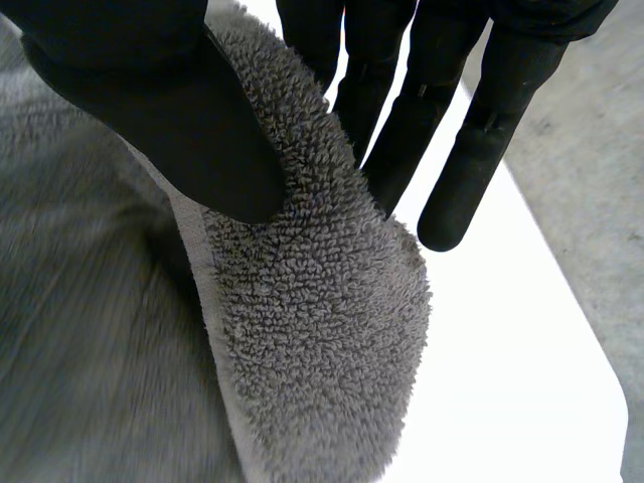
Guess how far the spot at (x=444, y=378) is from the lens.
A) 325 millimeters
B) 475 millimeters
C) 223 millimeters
A

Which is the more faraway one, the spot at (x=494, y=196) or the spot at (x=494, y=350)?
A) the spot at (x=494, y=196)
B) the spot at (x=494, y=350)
A

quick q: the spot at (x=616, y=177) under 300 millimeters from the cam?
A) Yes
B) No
B

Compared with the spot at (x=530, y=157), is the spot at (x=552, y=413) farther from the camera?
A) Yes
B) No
B

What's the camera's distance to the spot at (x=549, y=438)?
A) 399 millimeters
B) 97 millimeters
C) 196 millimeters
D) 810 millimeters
A

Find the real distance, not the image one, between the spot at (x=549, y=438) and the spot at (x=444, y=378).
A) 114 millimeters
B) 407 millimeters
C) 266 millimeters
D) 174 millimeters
D

